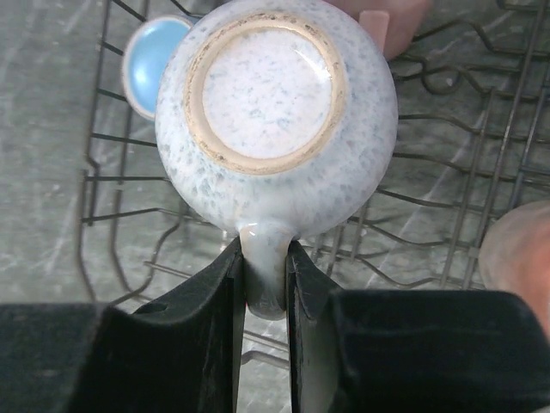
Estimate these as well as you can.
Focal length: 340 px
What's the z-distance of the dish rack near x=113, y=172 from the camera in mm? No need to be exact. Leave out the unit.
328
please estimate depth for pixel x=19, y=33
I need it in mm. No need to be exact. Leave out the unit.
342
how far away is the cream-white mug near x=275, y=113 from the camera in this shot
I need it in mm. No need to be exact. Leave out the unit.
113
Which one is more in the foreground, pixel x=523, y=151 or pixel x=141, y=252?
pixel x=523, y=151
